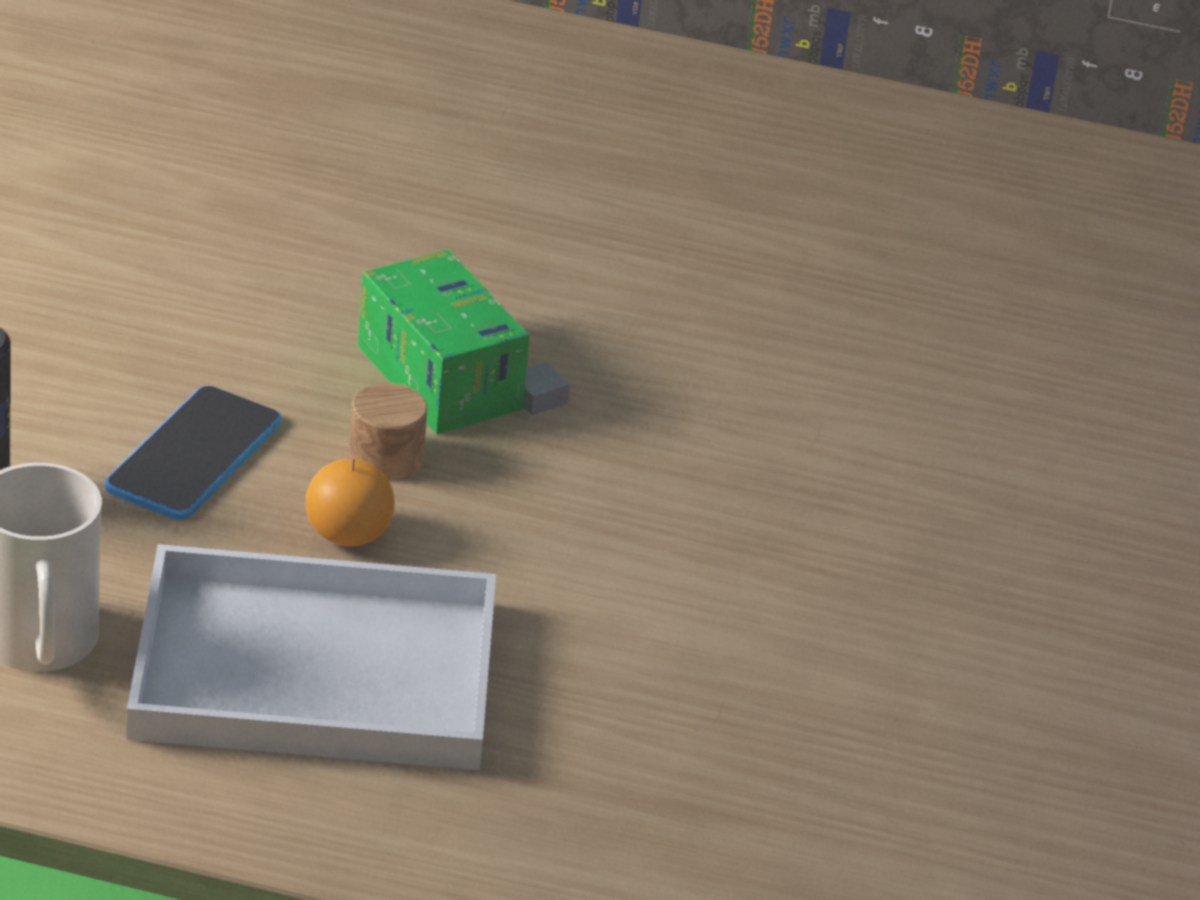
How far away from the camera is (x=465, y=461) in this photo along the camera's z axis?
9.678 ft

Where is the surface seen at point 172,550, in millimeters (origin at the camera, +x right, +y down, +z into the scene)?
(-289, 68, 2799)

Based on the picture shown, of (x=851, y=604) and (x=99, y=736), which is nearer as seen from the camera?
(x=99, y=736)

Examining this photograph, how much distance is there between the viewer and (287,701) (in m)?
2.72

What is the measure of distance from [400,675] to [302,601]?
9.8cm

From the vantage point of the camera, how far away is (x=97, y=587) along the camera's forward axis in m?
2.73

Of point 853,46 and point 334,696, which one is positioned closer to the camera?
point 334,696

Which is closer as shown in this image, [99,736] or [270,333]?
[99,736]

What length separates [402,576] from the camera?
2.81 metres

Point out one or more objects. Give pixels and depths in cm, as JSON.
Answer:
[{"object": "block", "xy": [544, 389], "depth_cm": 299.7}, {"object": "phone", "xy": [193, 452], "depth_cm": 291.7}]

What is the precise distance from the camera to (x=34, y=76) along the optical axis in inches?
129.89

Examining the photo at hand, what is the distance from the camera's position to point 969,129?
3360 mm

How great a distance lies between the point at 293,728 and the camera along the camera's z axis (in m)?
2.67

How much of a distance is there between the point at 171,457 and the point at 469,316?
23.9cm

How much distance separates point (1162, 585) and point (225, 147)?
834 mm

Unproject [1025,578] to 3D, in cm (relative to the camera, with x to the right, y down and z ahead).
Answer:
(29.8, 9.0, 290.0)

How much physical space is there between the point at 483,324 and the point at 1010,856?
0.58m

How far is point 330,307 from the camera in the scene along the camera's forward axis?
3.08 meters
